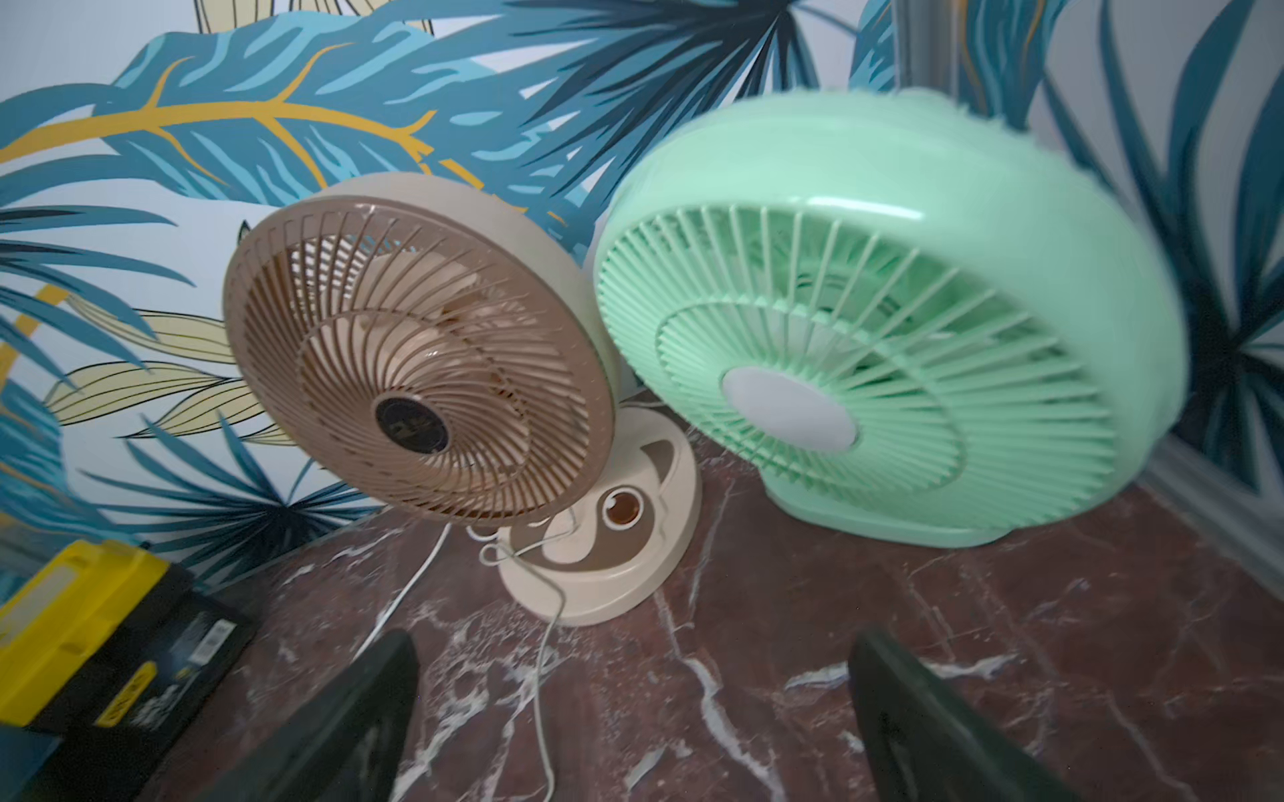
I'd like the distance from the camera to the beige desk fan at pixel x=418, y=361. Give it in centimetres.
~25.0 cm
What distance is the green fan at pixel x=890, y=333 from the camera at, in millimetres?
~136 mm
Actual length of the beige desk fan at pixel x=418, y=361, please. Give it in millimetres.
~343 mm
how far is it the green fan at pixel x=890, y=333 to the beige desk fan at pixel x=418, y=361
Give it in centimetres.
~22.7 cm
